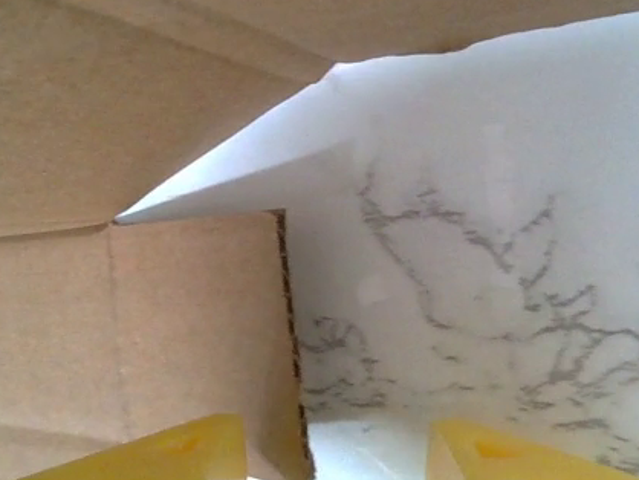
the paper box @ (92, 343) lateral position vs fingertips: 2in to the left
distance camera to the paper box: 5in
